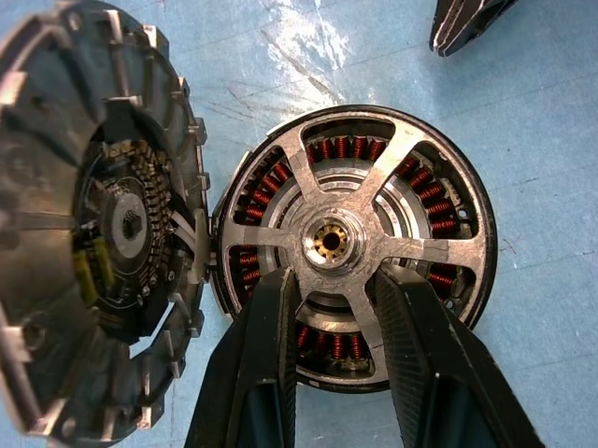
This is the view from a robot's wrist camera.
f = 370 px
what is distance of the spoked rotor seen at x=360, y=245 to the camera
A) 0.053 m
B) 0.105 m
B
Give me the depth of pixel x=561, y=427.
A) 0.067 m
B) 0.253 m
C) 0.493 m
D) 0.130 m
D
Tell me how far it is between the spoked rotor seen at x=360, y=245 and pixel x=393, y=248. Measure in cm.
1.0 cm
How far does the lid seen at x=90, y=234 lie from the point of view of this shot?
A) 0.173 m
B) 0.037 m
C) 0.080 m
C
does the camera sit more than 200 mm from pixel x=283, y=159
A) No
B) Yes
A
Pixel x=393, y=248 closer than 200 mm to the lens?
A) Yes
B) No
A
